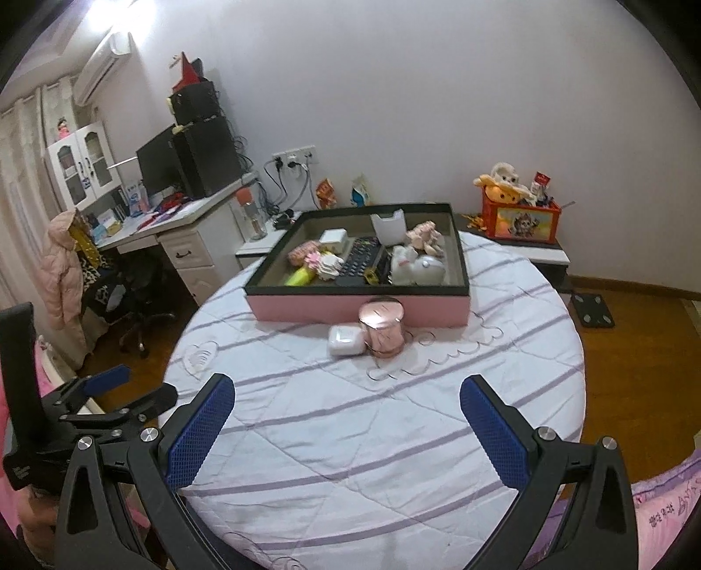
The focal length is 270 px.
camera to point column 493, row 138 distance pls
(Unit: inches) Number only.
34.9
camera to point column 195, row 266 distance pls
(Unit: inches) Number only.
44.3
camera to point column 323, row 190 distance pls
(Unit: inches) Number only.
47.0
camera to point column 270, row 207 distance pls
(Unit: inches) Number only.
55.5
